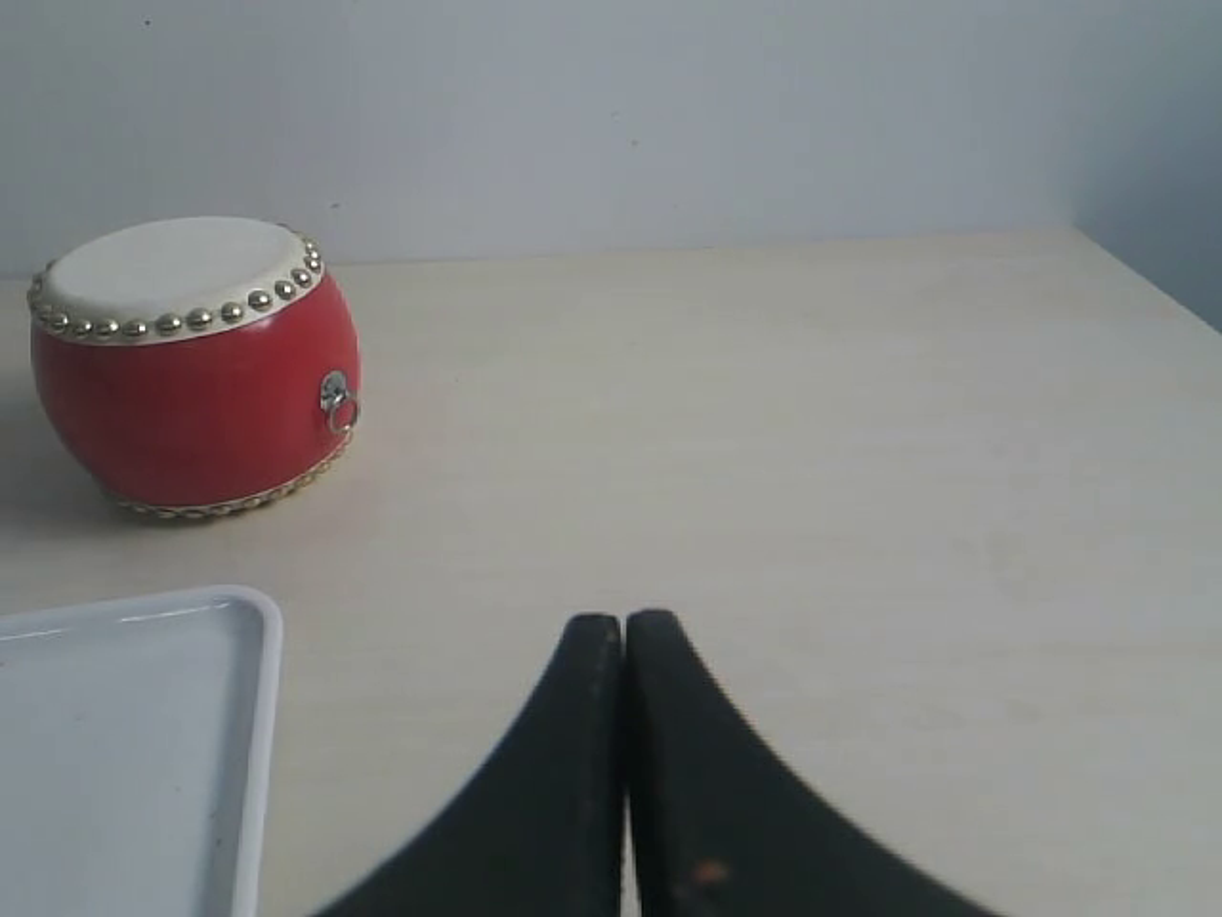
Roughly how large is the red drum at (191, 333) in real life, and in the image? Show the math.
Real span ≈ 14.3 cm
Endpoints: (173, 220), (222, 514)
Apparent span = √((222 − 173)² + (514 − 220)²) = 298 px
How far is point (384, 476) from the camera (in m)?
0.461
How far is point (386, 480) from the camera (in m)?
0.458
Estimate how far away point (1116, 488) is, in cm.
44.7
